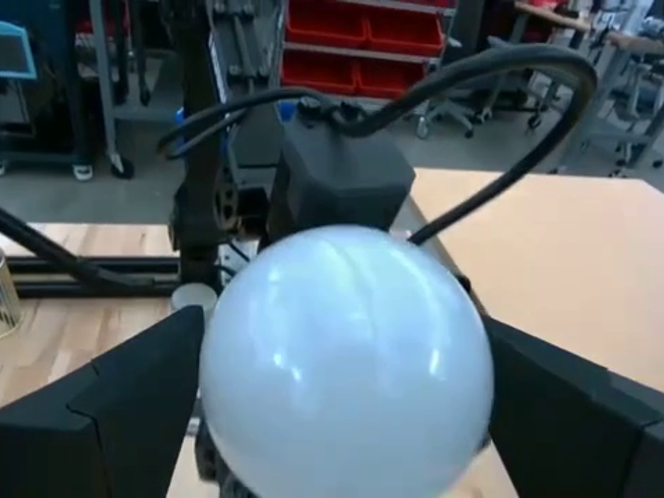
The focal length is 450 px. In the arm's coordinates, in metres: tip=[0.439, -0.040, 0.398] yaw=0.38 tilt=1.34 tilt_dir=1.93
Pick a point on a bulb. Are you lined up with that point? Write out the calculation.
Bulb: at (345, 360)
Where the gripper would land if lowered vertically: (337, 327)
Gap right in the picture ≈ -0.004 m
Gap up in the picture ≈ -0.028 m
Picture right, in the arm's axes = (cos(yaw), sin(yaw)) = (cos(0.38), sin(0.38)) = (0.929, 0.371)
Picture up, in the arm's axes = (-sin(yaw), cos(yaw)) = (-0.371, 0.929)
Move = gap right × picture right + gap up × picture up = -0.004 × (0.929, 0.371) + (-0.028) × (-0.371, 0.929) = (0.007, -0.027) m
Goal = tip + move = (0.439, -0.040) + (0.007, -0.027) = (0.446, -0.067) m
Length of the move = √(0.007² + (-0.027)²) = 0.028 m
Lined up (within 0.02 m)? 0.028 ≥ 0.02, so no
